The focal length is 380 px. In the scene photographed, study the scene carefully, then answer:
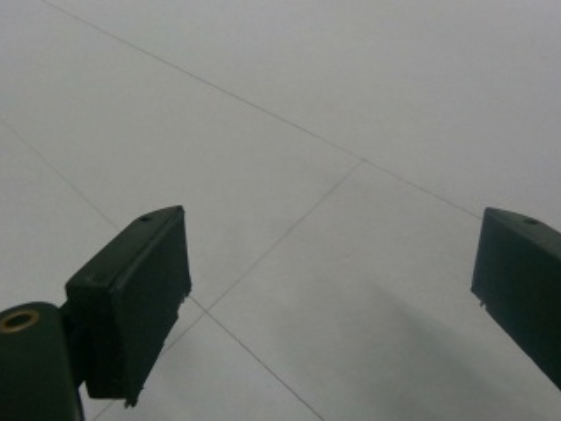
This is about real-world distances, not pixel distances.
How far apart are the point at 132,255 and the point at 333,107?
0.14 meters

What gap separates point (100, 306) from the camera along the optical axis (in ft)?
0.22

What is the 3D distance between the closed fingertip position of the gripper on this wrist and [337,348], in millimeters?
38

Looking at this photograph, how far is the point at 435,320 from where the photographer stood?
121mm

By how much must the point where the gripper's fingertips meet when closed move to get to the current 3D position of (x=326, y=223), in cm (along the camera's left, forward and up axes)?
(-0.5, 3.8, 0.1)

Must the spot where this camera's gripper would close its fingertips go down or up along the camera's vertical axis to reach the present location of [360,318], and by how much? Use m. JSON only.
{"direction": "down", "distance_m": 0.029}

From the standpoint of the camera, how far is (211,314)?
5.18 inches

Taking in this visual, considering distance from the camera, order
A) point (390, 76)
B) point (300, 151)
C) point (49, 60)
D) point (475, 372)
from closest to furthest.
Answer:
point (475, 372), point (300, 151), point (390, 76), point (49, 60)

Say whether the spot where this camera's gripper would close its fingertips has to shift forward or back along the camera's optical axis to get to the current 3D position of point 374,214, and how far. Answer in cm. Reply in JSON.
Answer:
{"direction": "forward", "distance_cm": 3.8}

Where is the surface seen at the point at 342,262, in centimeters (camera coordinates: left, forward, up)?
(-2.3, 13.8, -1.9)

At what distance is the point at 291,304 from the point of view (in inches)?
5.14

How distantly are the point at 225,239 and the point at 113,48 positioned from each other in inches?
7.32

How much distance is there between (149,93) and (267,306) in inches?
5.93

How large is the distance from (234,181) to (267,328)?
7.0 centimetres

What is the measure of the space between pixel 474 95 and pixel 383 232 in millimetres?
100

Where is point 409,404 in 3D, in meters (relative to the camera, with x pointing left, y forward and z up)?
(-0.037, 0.107, -0.055)

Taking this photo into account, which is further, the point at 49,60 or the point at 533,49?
the point at 49,60

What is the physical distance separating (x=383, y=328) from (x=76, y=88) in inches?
8.67

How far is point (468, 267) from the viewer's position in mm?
131

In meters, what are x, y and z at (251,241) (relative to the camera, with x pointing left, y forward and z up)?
(0.011, 0.149, -0.012)

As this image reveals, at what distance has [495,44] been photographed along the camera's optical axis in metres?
0.21

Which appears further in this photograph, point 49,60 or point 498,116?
point 49,60

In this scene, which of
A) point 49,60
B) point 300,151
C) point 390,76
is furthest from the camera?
point 49,60

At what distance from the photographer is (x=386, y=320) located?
0.12 meters

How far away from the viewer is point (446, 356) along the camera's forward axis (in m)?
0.11

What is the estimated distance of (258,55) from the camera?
23.4cm

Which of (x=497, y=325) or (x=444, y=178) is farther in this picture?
(x=444, y=178)
